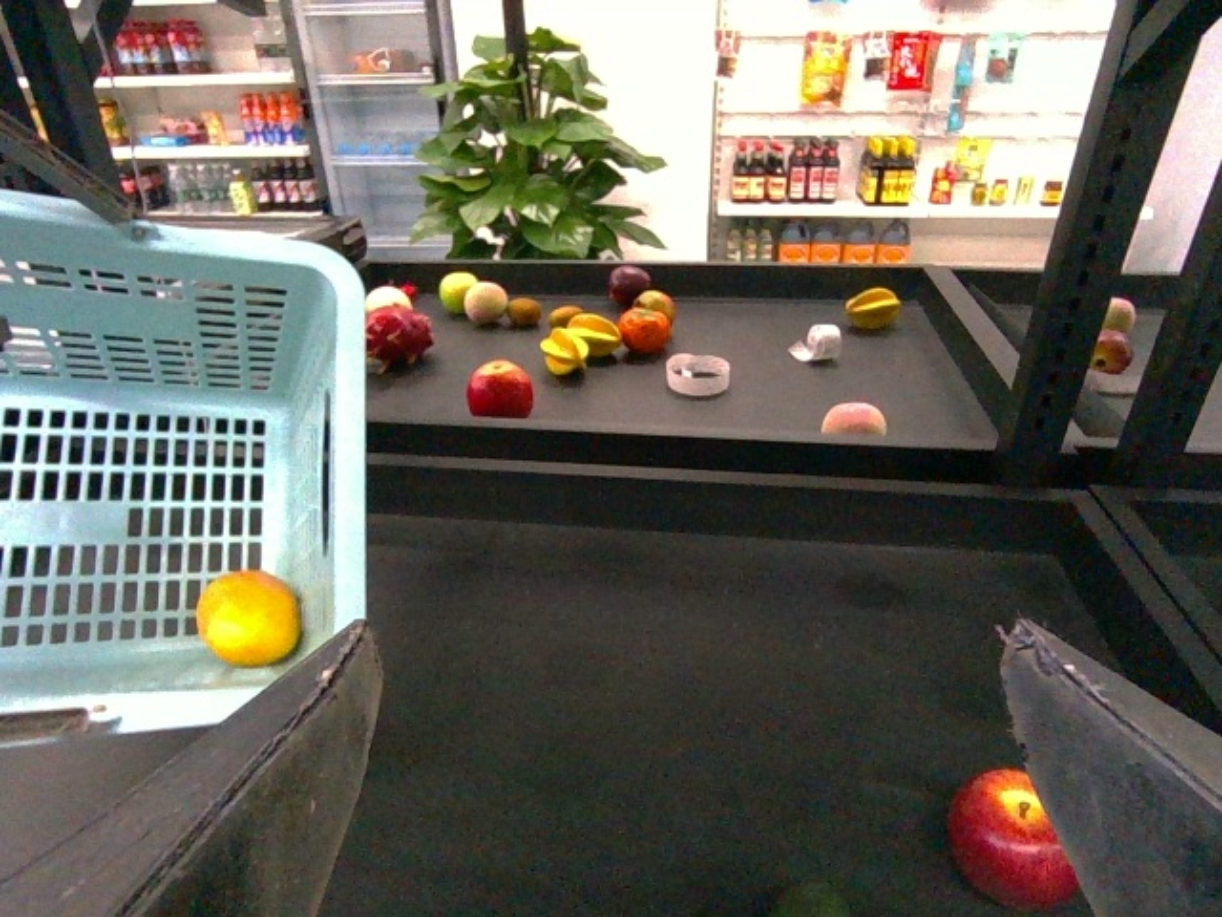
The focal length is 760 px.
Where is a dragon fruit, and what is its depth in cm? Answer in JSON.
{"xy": [396, 333], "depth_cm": 120.9}
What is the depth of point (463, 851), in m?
0.529
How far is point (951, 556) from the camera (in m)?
0.790
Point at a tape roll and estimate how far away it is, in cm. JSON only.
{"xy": [697, 377], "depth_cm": 116.3}
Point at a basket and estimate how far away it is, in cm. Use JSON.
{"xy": [184, 363], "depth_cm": 53.2}
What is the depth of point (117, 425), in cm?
55.2
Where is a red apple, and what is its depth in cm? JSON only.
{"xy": [499, 386], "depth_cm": 103.9}
